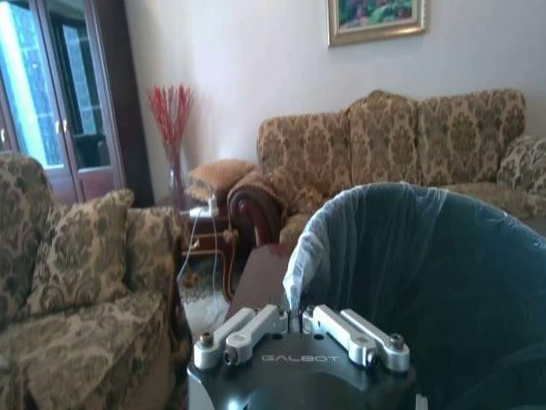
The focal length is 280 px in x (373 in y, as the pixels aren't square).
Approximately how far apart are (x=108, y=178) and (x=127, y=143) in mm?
273

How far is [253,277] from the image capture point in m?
1.130

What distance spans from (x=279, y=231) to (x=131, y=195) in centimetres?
87.4

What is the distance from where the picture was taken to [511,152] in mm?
2039

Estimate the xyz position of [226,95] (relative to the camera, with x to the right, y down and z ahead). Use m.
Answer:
(-0.430, -0.767, 2.632)

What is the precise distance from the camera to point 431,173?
2163 millimetres

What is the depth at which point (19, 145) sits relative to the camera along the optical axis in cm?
252.5

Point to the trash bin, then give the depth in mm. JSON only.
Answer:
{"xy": [430, 274], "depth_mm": 250}

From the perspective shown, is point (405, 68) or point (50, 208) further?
point (405, 68)

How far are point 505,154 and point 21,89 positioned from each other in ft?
12.998

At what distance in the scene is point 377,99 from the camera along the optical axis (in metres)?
2.296

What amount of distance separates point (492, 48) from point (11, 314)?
11.044 ft

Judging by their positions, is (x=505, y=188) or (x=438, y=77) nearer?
(x=505, y=188)

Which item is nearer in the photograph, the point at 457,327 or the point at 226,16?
the point at 457,327

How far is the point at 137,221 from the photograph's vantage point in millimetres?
1374

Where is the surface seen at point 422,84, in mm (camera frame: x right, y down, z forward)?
(1285, -777, 2407)

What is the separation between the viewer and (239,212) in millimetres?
1819

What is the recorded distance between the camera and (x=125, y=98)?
2516 mm
